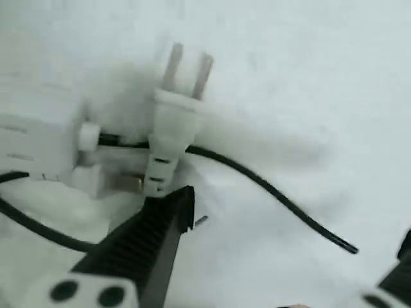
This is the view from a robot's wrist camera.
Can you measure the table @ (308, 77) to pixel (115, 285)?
8.1 cm.
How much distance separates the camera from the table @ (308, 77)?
9.1 cm.
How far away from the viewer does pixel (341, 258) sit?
17.5 cm.
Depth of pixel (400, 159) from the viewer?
11.8 cm.
